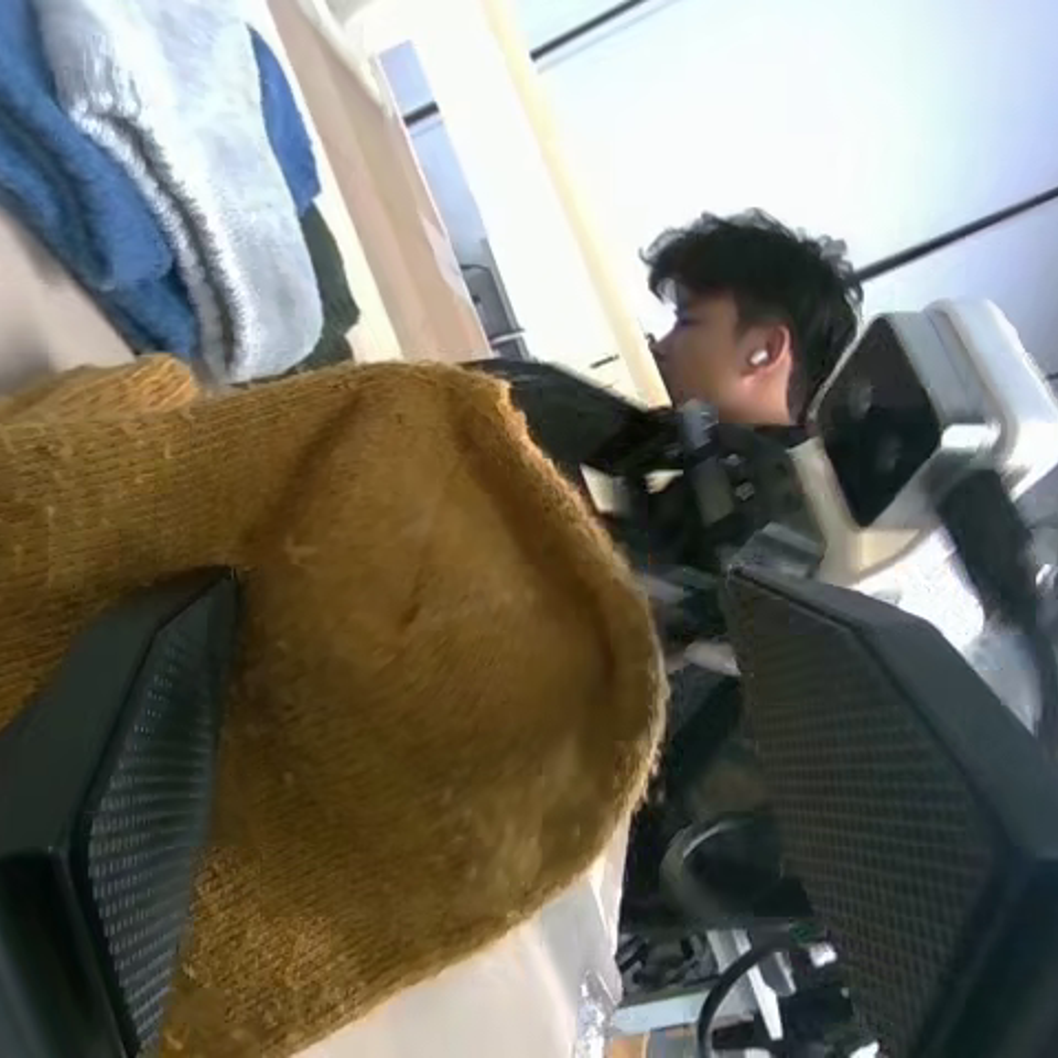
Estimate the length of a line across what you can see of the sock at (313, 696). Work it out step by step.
True size: about 9.4 cm
Opposite edges: (127, 364), (460, 959)
Apparent size = sqrt((460 - 127)^2 + (959 - 364)^2) = 682 px
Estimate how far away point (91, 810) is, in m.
0.060
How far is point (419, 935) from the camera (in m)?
0.101
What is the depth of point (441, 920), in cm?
10.0
